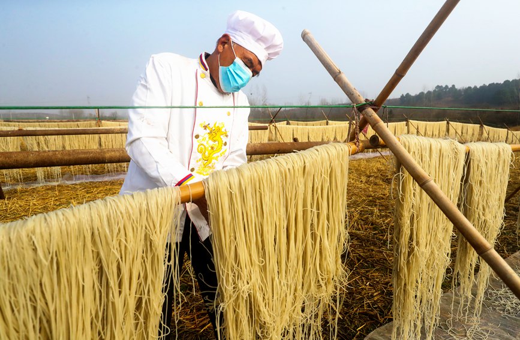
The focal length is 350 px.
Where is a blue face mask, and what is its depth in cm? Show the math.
Pixel: (234, 75)
Edges: (230, 92), (232, 43)
Size in pixels = √((232 - 230)² + (92 - 43)²) = 49 px
True size ≈ 21.2 cm
Depth = focal length × true size / size in pixels = 350 × 21.2 / 49 = 151.4 cm
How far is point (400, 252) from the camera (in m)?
1.635
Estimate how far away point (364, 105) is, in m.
1.441
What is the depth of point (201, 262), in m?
1.522
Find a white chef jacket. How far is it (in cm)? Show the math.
Pixel: (182, 130)
Edges: (177, 238), (186, 58)
Size in pixels = √((186 - 177)² + (238 - 58)²) = 180 px
True size ≈ 73.2 cm
Depth = focal length × true size / size in pixels = 350 × 73.2 / 180 = 142.3 cm
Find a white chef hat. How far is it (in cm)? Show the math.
Pixel: (255, 35)
Edges: (228, 17), (280, 51)
Size in pixels = √((280 - 228)² + (51 - 17)²) = 62 px
True size ≈ 27.2 cm
Depth = focal length × true size / size in pixels = 350 × 27.2 / 62 = 153.5 cm
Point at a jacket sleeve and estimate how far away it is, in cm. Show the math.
Pixel: (154, 128)
Edges: (152, 56), (159, 185)
Size in pixels = √((159 - 152)² + (185 - 56)²) = 129 px
True size ≈ 47.2 cm
Depth = focal length × true size / size in pixels = 350 × 47.2 / 129 = 128.1 cm
